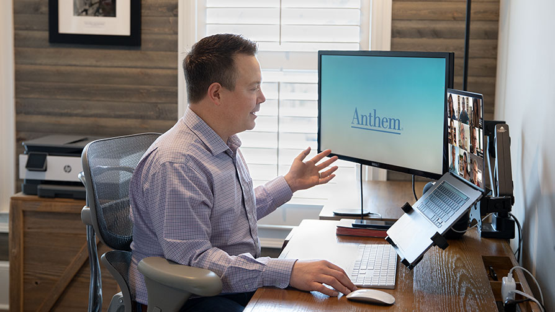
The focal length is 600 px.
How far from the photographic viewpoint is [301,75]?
3064mm

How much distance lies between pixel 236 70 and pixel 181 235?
20.1 inches

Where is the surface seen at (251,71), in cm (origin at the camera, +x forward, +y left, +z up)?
(176, 8, 25)

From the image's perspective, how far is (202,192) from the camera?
1610 mm

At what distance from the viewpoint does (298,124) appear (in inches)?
120

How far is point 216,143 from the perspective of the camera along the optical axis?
68.7 inches

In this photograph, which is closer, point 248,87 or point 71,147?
point 248,87

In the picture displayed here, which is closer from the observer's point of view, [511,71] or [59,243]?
[511,71]

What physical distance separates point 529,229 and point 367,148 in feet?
1.90

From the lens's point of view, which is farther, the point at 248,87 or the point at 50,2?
the point at 50,2

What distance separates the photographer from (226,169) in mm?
1759

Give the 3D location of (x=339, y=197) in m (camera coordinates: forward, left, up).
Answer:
(2.55, -0.26, -0.18)

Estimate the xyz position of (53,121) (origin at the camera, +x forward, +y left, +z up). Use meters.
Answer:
(3.22, 1.21, 0.19)

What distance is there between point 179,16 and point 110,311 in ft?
5.52

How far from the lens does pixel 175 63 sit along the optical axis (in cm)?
311

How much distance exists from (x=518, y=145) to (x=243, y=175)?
0.97 meters

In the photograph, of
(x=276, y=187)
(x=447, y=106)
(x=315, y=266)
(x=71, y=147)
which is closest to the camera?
(x=315, y=266)

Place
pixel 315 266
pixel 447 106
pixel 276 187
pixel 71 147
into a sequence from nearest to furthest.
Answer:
pixel 315 266 < pixel 447 106 < pixel 276 187 < pixel 71 147

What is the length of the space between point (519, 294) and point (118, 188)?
1212 millimetres

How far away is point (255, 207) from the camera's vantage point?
1.95 metres

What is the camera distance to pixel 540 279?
1.65m

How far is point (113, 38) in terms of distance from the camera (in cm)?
312

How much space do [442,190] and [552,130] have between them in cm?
32
